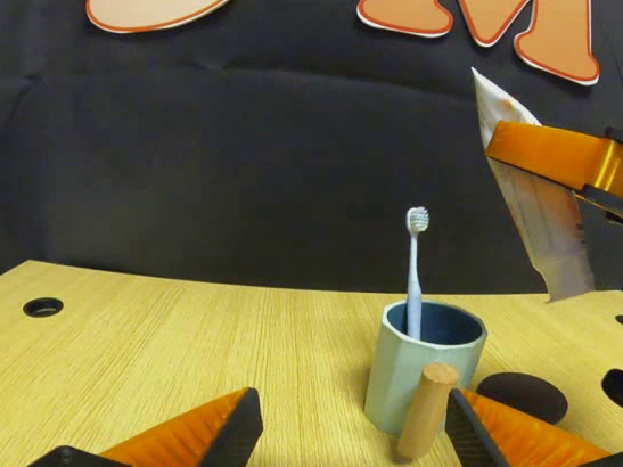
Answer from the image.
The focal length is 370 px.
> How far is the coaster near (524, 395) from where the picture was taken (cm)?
29.7
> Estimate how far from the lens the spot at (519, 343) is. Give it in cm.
41.0
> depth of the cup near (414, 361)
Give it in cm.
23.0
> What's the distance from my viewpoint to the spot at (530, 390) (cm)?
30.6
